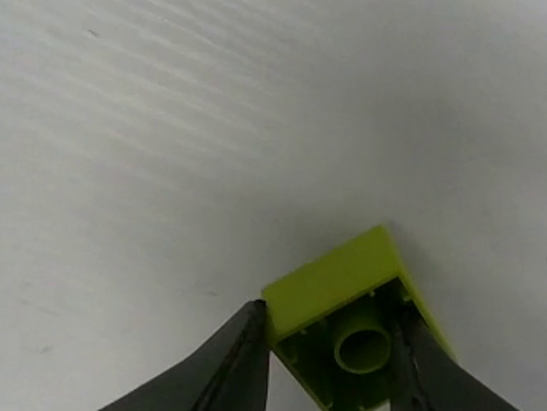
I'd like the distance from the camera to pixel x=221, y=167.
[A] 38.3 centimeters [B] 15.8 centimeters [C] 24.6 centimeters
B
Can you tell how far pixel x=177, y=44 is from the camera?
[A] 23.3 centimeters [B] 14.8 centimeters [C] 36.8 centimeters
B
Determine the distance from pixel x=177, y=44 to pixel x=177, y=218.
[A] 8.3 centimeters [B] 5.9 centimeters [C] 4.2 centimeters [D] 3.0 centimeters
C
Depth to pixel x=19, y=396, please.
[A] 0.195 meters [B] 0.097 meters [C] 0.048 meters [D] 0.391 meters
A
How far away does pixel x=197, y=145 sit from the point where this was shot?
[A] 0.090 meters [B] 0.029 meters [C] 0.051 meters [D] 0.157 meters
D
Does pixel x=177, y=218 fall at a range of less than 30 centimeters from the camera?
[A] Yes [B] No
A
